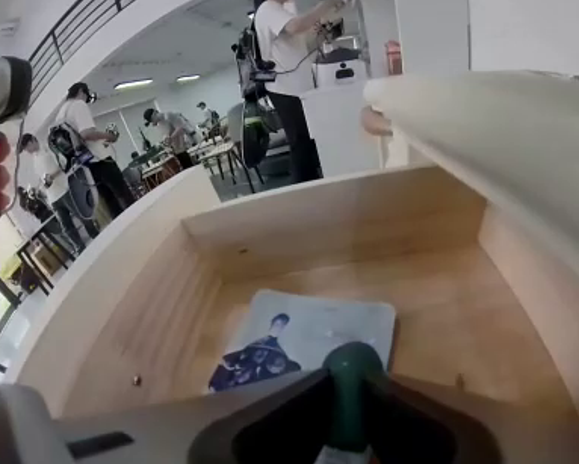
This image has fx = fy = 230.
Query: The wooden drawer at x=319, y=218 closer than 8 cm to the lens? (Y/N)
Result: N
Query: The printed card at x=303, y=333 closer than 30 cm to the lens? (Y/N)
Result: Y
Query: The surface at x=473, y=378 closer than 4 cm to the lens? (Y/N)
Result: N
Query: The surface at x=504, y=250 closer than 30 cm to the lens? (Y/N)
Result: Y
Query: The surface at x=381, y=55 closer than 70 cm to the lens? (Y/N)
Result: N
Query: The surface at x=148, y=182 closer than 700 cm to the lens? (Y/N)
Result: Y
